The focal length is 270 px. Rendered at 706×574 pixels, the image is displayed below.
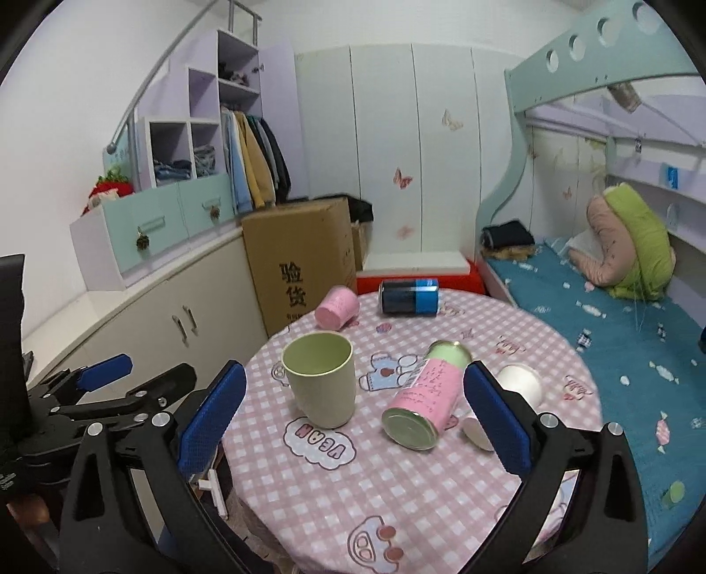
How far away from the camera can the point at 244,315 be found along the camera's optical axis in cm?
120.2

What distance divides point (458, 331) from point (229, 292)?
3.152ft

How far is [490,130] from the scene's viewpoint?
135.6 cm

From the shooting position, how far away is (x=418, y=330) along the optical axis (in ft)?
1.54

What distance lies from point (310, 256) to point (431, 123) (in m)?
1.14

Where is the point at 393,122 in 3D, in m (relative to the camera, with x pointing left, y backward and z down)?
(-0.259, -1.457, -1.019)

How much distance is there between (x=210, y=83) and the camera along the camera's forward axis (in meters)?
0.96

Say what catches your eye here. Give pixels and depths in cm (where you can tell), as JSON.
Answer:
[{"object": "pink checked cloth", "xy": [353, 495], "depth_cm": 21.6}, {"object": "pale green cup", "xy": [321, 384], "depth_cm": 25.5}, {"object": "pink cup", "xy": [336, 307], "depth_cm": 48.1}, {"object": "bed", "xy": [618, 336]}, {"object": "white paper cup", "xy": [521, 384], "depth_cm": 24.2}]

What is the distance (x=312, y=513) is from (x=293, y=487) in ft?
0.12

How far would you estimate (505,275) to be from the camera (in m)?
1.24

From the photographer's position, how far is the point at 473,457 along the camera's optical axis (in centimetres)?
23.4

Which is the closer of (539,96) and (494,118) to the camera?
(539,96)

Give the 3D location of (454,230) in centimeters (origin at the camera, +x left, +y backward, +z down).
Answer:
(-67.8, -169.4, -38.0)

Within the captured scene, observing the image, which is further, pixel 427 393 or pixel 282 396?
pixel 282 396

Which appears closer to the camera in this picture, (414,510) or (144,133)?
(414,510)

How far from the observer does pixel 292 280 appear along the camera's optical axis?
3.988ft

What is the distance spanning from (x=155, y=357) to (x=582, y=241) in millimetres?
2096

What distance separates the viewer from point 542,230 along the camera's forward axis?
1.55 meters
